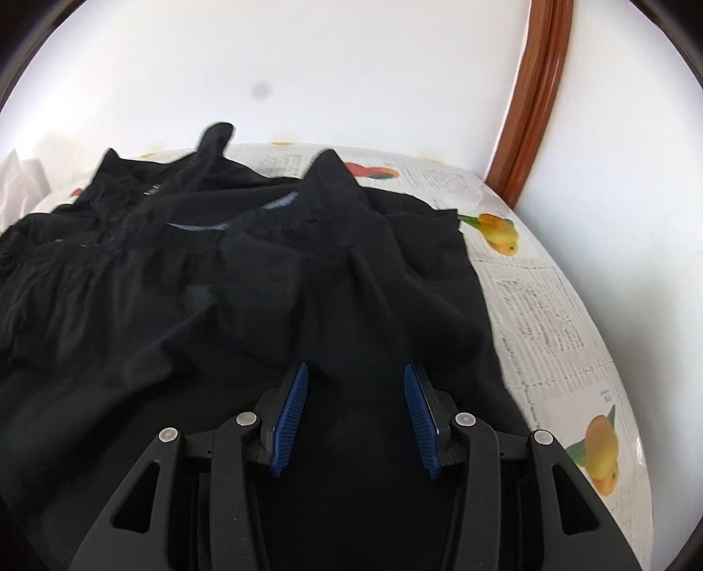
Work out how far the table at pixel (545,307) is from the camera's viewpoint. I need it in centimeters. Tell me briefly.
Roughly 18.5 cm from the viewpoint.
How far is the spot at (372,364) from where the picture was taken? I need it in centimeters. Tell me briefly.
The depth is 11.9 cm.
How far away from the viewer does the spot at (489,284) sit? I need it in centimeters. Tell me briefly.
Its depth is about 19.2 cm.
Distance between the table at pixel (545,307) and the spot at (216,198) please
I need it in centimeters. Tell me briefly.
27.7 cm or so.
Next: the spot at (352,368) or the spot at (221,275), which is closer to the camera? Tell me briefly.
The spot at (352,368) is in front.
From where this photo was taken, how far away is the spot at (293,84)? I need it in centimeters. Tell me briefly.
Close to 26.8 cm.
